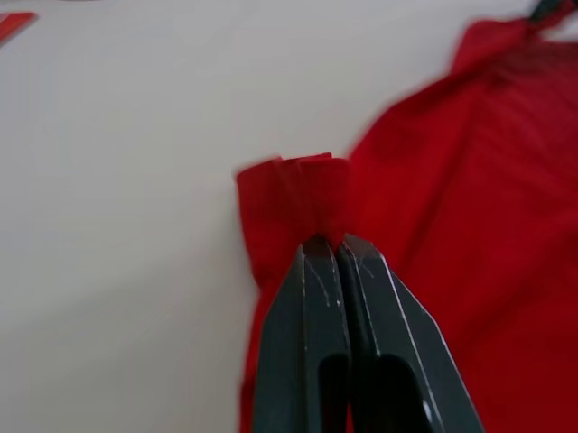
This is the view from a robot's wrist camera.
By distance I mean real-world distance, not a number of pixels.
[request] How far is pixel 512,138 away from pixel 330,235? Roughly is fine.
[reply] 19 cm
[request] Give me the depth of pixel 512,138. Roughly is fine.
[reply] 22 cm
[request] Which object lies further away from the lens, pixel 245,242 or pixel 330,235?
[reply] pixel 245,242
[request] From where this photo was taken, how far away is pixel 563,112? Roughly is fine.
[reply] 23 cm
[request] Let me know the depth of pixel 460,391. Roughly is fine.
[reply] 5 cm
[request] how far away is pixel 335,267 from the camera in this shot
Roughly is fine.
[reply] 7 cm
